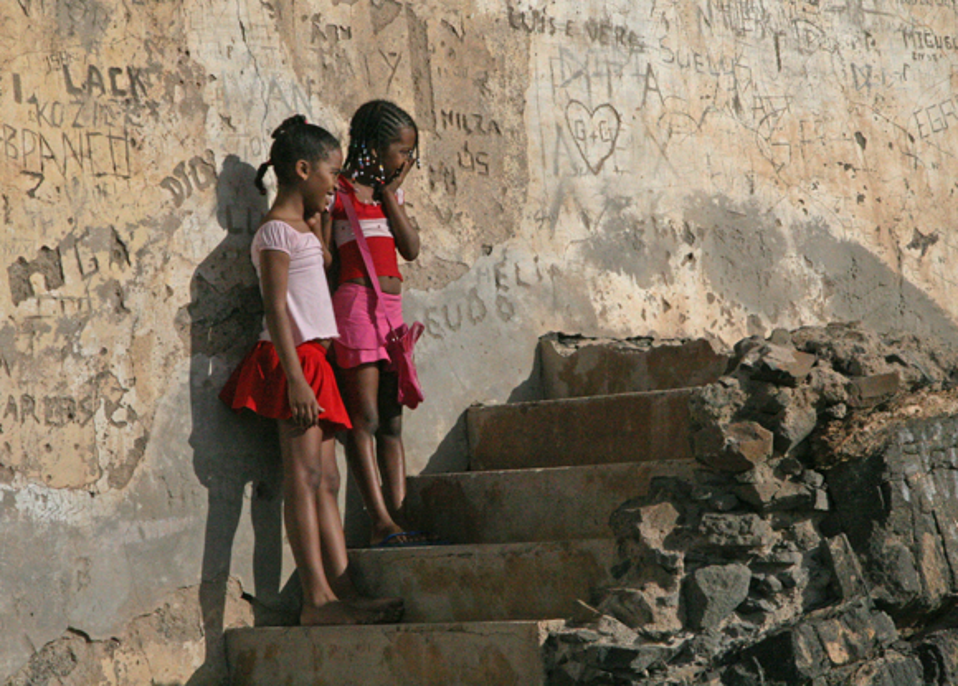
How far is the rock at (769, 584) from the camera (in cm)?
682.0
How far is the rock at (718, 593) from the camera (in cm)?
663.7
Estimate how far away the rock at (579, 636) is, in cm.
638.7
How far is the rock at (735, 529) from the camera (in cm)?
679.7
